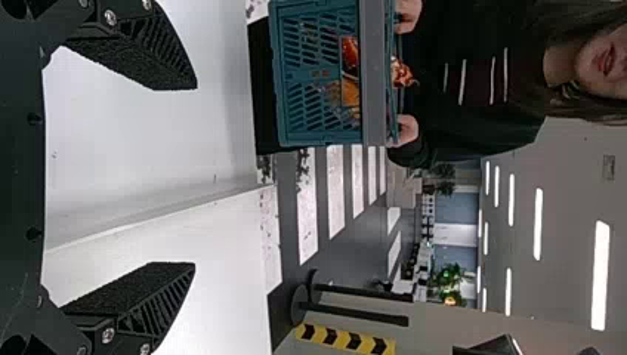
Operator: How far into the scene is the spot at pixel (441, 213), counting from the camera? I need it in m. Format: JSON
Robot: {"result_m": 14.65}
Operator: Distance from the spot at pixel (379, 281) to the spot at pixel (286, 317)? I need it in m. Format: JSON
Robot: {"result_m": 3.86}
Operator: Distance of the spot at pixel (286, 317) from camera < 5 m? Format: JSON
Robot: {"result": true}
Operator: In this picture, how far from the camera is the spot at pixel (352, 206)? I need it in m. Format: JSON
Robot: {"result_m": 4.20}
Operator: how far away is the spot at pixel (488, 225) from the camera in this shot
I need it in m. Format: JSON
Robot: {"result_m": 11.06}
